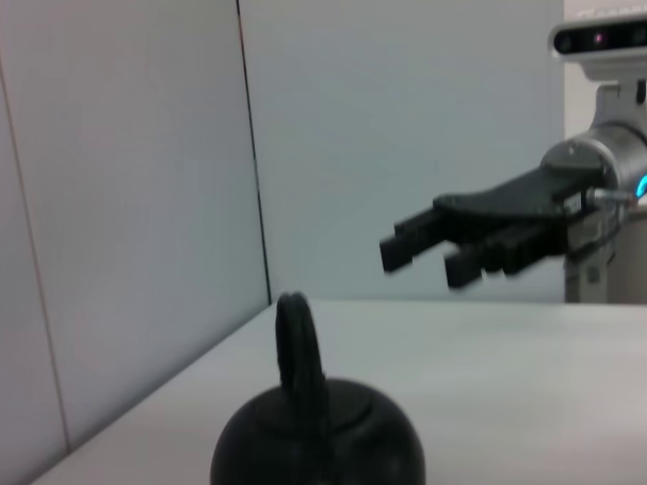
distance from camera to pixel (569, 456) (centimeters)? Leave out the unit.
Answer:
48.5
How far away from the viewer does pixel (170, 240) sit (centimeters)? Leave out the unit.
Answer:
72.2
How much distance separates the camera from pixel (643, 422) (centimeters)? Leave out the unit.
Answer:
52.2
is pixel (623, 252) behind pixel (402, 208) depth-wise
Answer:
Yep
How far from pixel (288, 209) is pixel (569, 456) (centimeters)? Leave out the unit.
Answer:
52.7
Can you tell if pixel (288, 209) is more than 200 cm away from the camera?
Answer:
Nope
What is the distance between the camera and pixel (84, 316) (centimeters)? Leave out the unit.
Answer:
59.9
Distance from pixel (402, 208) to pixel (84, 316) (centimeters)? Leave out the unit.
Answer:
43.3
